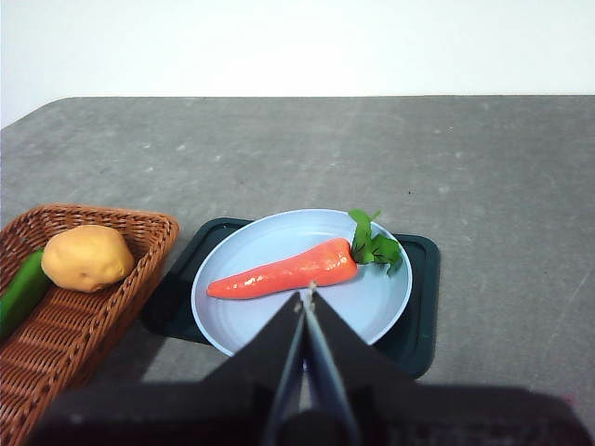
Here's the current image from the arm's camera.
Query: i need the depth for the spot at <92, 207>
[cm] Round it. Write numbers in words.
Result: Forty-four centimetres
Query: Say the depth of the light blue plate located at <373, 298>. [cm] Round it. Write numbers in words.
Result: Thirty-eight centimetres
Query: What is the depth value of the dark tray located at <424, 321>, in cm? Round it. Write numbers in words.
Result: Thirty-five centimetres
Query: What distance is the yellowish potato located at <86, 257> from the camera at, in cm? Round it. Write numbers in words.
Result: Thirty-eight centimetres
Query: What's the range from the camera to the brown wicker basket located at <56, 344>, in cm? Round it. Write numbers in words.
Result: Thirty-seven centimetres
